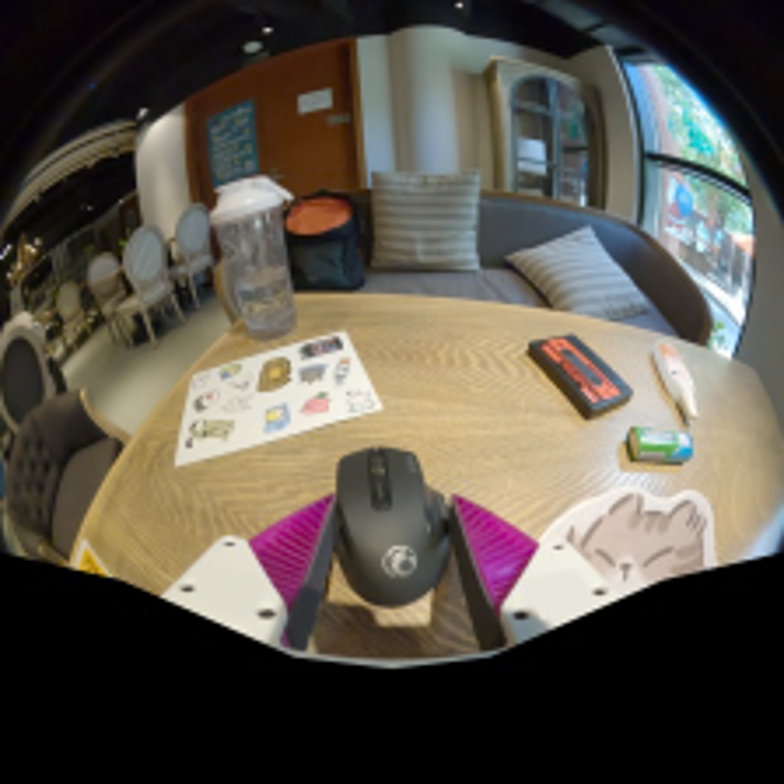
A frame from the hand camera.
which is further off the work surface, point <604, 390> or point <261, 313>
point <261, 313>
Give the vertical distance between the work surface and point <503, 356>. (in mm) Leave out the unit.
0
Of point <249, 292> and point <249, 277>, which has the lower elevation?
point <249, 292>
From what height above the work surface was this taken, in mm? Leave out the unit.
204
